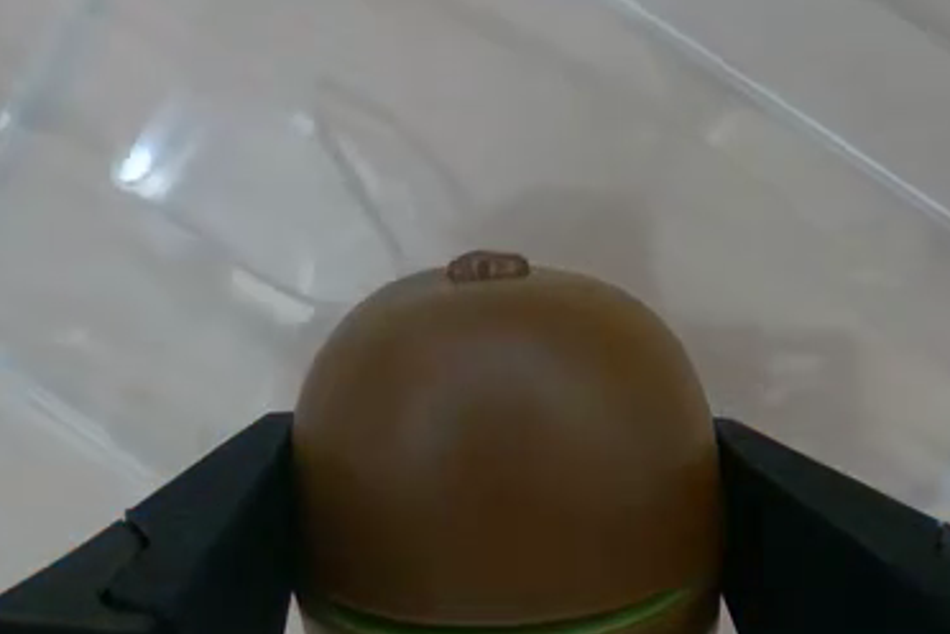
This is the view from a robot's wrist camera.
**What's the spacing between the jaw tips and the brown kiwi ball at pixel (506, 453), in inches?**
1.0

